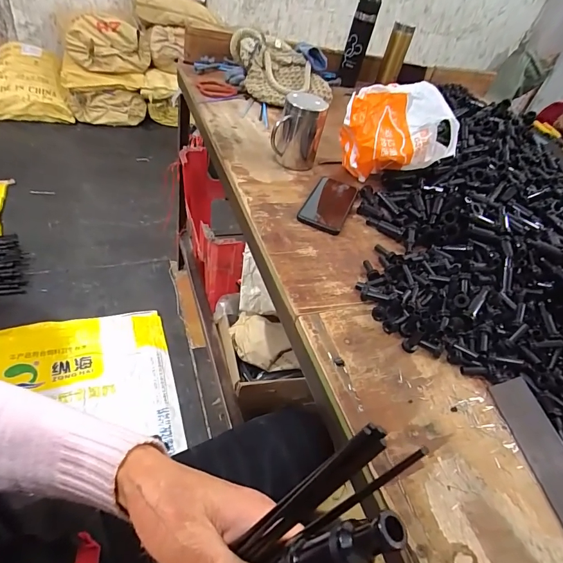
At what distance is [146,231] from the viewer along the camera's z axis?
155.0 centimetres

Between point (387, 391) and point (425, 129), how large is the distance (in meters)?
0.482

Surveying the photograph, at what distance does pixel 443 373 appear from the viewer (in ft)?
1.482

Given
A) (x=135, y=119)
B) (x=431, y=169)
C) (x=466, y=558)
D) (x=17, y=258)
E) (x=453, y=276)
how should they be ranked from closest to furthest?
(x=466, y=558)
(x=453, y=276)
(x=431, y=169)
(x=17, y=258)
(x=135, y=119)

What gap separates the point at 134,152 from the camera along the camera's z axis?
1966 mm

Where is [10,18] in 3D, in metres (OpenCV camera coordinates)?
(-1.410, -1.370, 1.972)

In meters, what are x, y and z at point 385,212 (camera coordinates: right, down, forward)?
(0.182, -0.121, 0.665)

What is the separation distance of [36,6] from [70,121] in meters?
0.601

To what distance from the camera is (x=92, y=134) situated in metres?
2.051

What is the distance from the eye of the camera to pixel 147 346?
1.215 metres

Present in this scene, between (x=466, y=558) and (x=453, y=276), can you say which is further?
(x=453, y=276)

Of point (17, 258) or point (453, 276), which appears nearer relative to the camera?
point (453, 276)

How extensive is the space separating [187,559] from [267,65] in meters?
1.015

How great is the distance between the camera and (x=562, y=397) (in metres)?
0.441

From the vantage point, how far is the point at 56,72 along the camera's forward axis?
6.470 feet

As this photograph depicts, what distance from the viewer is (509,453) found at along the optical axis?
0.395m

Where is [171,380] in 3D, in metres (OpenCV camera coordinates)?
(-0.336, 0.304, 1.160)

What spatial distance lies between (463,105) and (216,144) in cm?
69.7

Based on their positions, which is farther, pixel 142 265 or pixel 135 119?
pixel 135 119

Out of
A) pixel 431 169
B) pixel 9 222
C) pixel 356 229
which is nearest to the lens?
pixel 356 229

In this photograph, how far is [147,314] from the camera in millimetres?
1290

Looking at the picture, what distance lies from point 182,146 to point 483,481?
40.35 inches

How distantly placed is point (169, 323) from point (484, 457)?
3.587 ft
